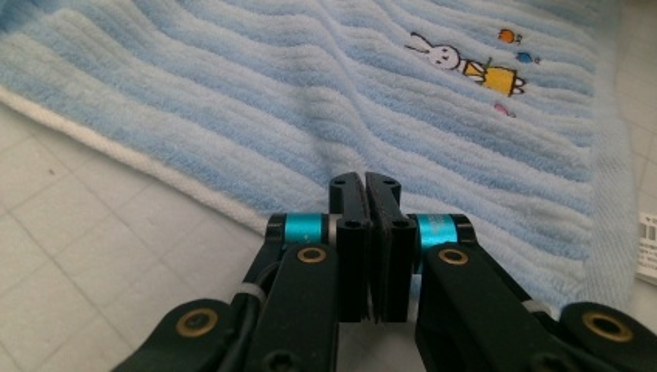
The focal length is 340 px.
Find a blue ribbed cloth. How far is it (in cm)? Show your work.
Position in the image: (251, 96)
Opposite edges: (109, 154), (628, 154)
Span in the image = 628 - 109 = 519 px
Physical span ~ 21.2 cm
Distance from the camera = focal length * physical span / span in the image = 340 * 21.2 / 519 = 13.9 cm
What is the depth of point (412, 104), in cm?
15.2
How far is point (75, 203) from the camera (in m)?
0.11
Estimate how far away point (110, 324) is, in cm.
9.2
